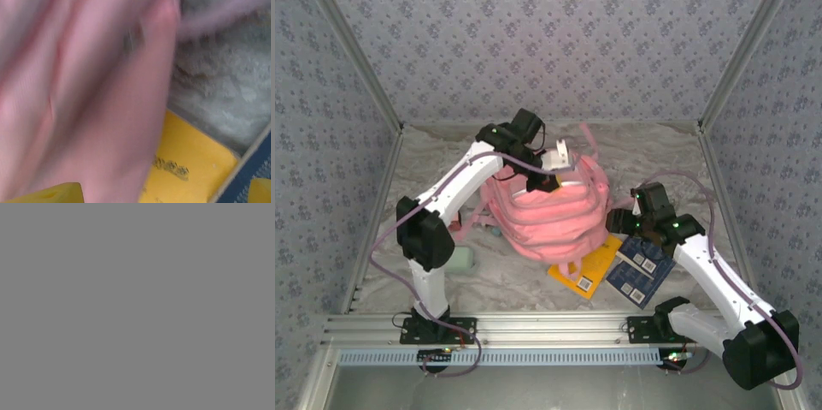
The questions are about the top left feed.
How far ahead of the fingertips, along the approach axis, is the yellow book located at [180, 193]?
The yellow book located at [180, 193] is 0.09 m ahead.
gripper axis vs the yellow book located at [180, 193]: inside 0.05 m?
No
